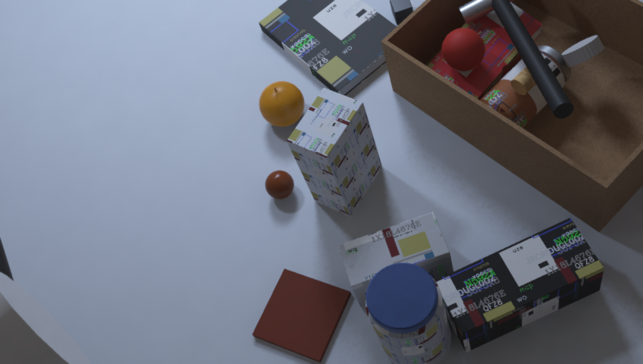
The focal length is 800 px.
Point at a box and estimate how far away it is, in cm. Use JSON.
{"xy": [394, 248], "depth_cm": 103.2}
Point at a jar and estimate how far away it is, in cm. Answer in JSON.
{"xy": [408, 315], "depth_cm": 90.0}
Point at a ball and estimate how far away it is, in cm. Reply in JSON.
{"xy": [279, 184], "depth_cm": 116.2}
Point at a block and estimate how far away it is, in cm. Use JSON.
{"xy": [400, 10], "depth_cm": 128.8}
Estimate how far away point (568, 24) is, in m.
1.234
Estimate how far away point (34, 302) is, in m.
0.558
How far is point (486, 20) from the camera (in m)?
1.190
